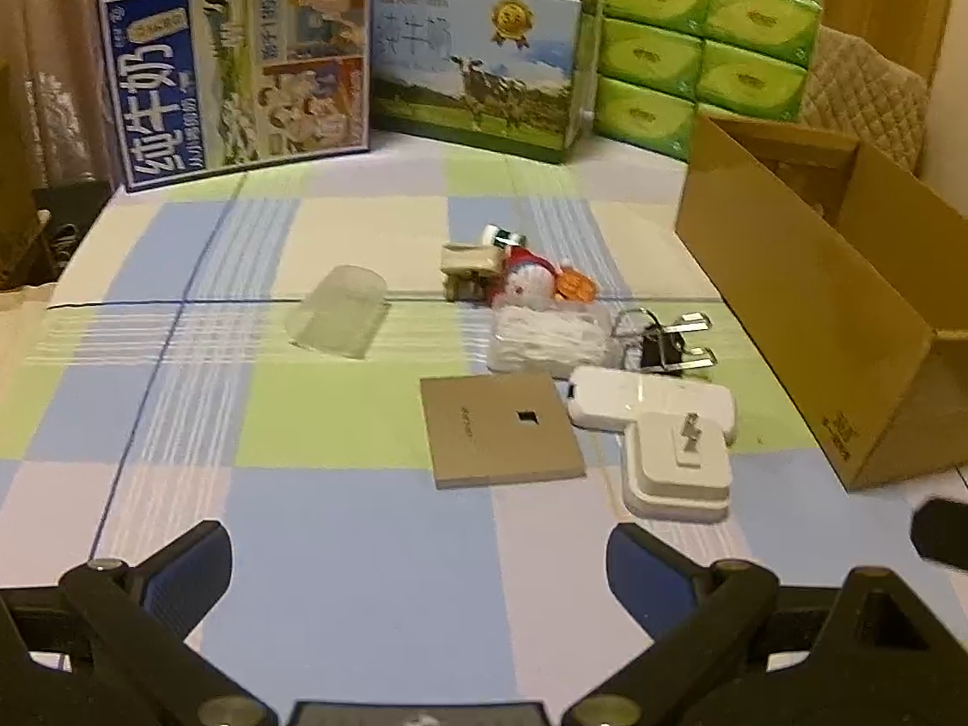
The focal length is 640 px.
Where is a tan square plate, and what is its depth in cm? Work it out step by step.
Location: (501, 429)
Opposite edges: (426, 433), (571, 425)
Span in pixels = √((571 − 426)² + (433 − 425)²) = 145 px
Actual span ≈ 9.0 cm
Depth = focal length × actual span / span in pixels = 640 × 9.0 / 145 = 39.7 cm
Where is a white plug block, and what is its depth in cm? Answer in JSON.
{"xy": [680, 466], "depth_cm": 33.9}
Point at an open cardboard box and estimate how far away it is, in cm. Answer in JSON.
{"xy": [855, 309], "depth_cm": 33.7}
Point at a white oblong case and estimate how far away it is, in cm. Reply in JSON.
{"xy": [647, 402], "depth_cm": 39.2}
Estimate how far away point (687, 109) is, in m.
0.694
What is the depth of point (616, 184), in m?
0.680
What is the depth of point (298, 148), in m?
0.676
